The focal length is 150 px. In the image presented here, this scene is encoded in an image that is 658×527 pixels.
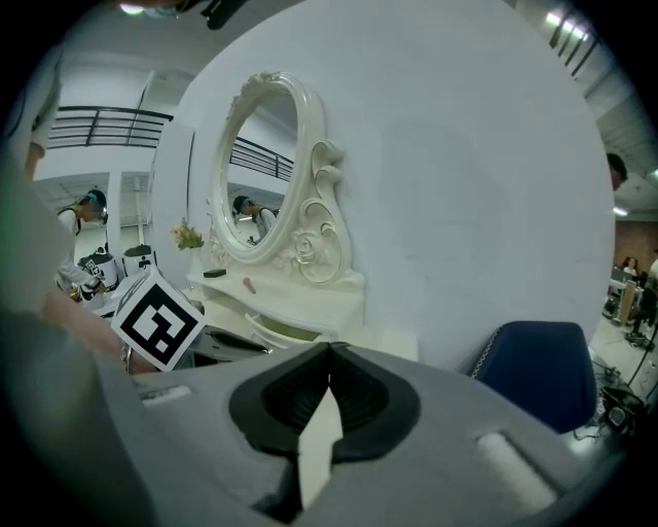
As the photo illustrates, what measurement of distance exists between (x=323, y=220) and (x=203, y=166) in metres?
0.917

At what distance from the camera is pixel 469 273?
23.5 cm

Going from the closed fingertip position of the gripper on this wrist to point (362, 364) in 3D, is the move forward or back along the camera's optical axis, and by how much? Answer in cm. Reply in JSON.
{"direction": "back", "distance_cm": 3.4}

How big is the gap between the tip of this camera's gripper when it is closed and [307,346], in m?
0.013

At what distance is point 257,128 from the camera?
1.421 ft

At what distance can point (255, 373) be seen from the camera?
0.060m

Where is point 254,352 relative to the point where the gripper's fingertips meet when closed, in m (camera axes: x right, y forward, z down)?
(-0.097, 0.075, 0.069)

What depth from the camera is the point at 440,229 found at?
0.827ft

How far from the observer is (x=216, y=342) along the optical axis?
15.0cm

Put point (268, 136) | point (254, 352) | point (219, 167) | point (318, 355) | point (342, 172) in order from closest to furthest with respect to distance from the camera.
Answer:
point (318, 355) → point (254, 352) → point (342, 172) → point (268, 136) → point (219, 167)

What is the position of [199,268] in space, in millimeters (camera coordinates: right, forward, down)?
(-656, 646, 26)

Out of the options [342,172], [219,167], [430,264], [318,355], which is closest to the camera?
[318,355]

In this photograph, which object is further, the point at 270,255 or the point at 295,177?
the point at 270,255

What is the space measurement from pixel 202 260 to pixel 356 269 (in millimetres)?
768

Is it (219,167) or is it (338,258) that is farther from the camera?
(219,167)

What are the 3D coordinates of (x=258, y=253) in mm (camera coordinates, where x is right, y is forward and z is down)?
(-213, 435, -27)

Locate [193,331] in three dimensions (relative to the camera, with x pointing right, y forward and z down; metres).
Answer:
(-0.124, 0.107, 0.063)

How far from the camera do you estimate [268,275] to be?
444mm

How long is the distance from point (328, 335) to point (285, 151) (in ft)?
1.586

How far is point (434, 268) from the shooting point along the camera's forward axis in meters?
0.267

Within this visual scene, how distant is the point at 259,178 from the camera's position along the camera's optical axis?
460mm

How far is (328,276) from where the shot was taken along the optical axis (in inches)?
13.30

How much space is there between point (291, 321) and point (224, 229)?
52.9cm

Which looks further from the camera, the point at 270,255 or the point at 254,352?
the point at 270,255

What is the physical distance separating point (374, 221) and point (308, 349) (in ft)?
0.917

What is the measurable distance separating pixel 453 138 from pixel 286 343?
0.465 m

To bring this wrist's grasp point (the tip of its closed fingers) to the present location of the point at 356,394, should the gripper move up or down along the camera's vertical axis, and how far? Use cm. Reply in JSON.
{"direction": "down", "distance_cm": 2.0}
